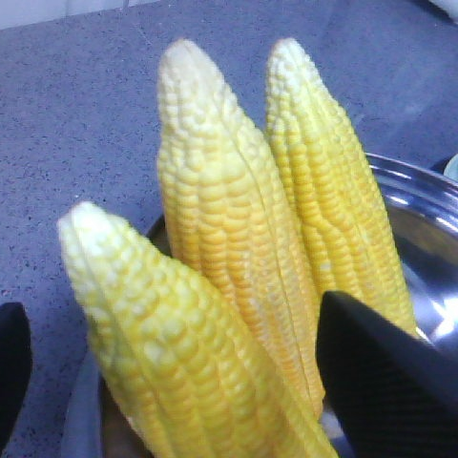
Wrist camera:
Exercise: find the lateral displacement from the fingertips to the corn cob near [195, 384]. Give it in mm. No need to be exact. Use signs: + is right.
6

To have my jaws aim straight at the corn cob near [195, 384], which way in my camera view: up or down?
down

